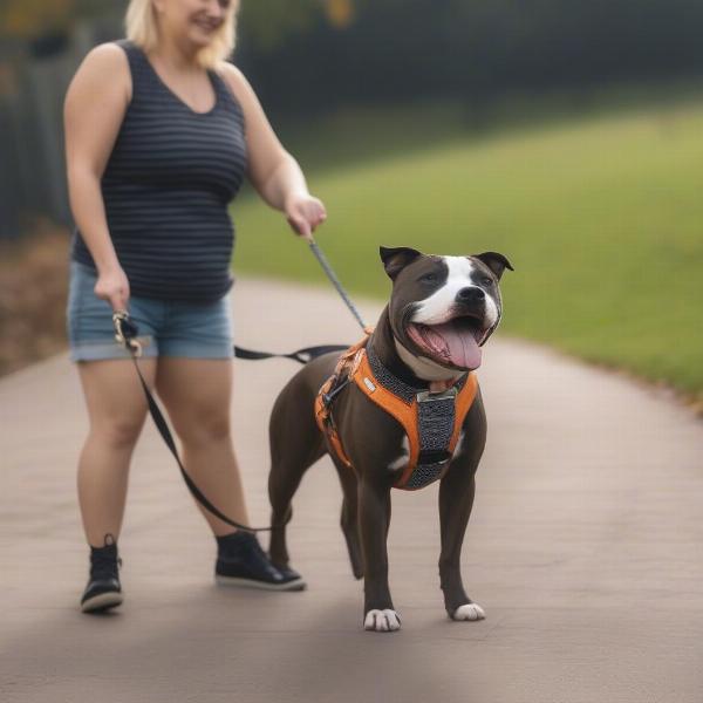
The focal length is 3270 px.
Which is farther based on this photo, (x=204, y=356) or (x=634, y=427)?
(x=634, y=427)

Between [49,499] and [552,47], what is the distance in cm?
6250

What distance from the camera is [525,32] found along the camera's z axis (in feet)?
254

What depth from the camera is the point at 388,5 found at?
256ft

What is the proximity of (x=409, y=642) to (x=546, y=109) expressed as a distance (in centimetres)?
6390

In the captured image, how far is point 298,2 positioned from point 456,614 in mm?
62524

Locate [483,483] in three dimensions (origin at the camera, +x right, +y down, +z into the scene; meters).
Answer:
(0.61, 0.61, 15.25)

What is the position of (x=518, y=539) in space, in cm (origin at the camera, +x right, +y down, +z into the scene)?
(66, 74, 1284)

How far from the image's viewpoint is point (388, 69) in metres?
78.1

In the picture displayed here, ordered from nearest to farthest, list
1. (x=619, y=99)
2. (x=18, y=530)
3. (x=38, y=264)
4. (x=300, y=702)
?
1. (x=300, y=702)
2. (x=18, y=530)
3. (x=38, y=264)
4. (x=619, y=99)

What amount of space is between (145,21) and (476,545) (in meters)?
2.78

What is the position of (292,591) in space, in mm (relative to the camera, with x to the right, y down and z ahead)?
(-208, 843, 11508)

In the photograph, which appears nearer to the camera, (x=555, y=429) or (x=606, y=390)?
(x=555, y=429)

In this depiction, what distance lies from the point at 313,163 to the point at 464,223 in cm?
2192

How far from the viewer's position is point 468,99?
252 ft

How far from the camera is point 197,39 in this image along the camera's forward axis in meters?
10.9

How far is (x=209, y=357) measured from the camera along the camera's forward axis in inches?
443

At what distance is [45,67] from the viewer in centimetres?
3931

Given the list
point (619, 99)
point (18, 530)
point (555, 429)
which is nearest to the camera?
point (18, 530)

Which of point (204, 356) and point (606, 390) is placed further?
point (606, 390)

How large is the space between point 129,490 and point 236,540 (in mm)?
3889

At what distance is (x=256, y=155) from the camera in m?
11.7

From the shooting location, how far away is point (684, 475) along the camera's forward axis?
50.2 feet
